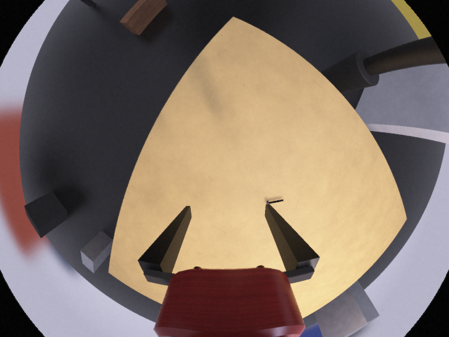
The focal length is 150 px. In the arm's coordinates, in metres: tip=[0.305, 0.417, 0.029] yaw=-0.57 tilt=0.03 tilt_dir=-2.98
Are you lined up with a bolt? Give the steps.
Bolt: at (274, 201)
Where the gripper would land: (229, 180)
Gap right in the picture: about 0.087 m
Gap up in the picture: about -0.043 m
Picture right, in the arm's axes = (cos(yaw), sin(yaw)) = (cos(-0.57), sin(-0.57)) = (0.842, -0.540)
Picture up, in the arm's axes = (-sin(yaw), cos(yaw)) = (0.540, 0.842)
Move = gap right * picture right + gap up * picture up = 0.087 * (0.842, -0.540) + (-0.043) * (0.540, 0.842) = (0.050, -0.083) m
New position = tip + move = (0.305, 0.417) + (0.050, -0.083) = (0.355, 0.334) m
Distance to move = sqrt(0.050^2 + (-0.083)^2) = 0.097 m
Lined up (within 0.02 m)? 0.097 >= 0.02, so no
